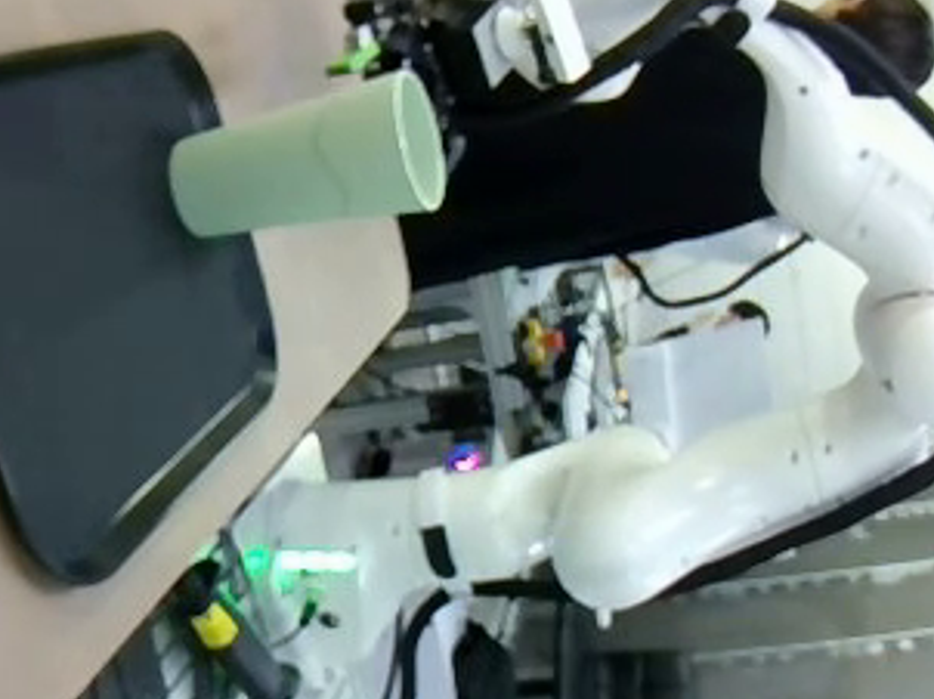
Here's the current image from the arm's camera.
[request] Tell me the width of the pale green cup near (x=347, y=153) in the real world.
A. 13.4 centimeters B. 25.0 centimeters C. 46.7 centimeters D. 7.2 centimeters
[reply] D. 7.2 centimeters
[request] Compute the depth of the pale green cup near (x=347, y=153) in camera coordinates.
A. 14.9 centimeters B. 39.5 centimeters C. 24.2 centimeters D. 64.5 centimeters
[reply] D. 64.5 centimeters
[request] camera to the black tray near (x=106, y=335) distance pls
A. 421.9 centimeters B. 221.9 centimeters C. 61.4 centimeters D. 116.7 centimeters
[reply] C. 61.4 centimeters
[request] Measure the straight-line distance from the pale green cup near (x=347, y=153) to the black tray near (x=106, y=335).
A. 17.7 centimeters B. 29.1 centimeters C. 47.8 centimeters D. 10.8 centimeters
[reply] A. 17.7 centimeters
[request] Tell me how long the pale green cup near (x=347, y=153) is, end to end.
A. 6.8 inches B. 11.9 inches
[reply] A. 6.8 inches
